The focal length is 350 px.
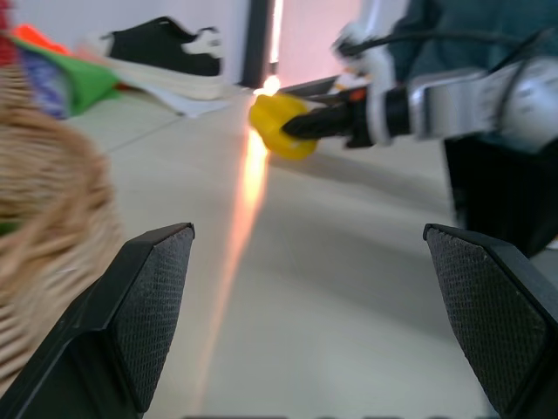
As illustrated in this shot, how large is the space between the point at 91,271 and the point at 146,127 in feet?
1.201

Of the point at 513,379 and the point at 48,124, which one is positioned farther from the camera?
the point at 48,124

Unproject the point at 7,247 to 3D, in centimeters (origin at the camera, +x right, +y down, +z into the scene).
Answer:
(-10.0, 1.4, 12.3)

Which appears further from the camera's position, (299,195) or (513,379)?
(299,195)

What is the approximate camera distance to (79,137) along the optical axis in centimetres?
19.8

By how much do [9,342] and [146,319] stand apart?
10.3 cm

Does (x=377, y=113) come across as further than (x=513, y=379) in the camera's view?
Yes

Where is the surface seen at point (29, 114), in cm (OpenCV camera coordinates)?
(-15.7, -6.0, 21.0)

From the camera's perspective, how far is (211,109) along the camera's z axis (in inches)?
23.17

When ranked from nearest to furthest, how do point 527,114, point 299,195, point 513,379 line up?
1. point 513,379
2. point 527,114
3. point 299,195

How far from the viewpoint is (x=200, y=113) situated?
566 mm

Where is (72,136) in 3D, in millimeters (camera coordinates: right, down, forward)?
(-124, -44, 202)

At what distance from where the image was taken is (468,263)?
0.080 m

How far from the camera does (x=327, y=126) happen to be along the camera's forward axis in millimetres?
359

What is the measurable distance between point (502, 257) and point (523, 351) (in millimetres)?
19

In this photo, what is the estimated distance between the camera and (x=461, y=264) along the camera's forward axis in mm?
82

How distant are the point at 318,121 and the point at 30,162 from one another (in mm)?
256

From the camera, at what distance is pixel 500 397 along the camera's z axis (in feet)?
0.221

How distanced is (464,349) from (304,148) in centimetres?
33.5

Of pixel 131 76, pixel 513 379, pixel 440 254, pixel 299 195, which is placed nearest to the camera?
pixel 513 379

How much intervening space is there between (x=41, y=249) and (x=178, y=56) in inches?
20.96

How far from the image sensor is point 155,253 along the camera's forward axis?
76 millimetres

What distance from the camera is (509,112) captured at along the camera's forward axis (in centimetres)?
28.5
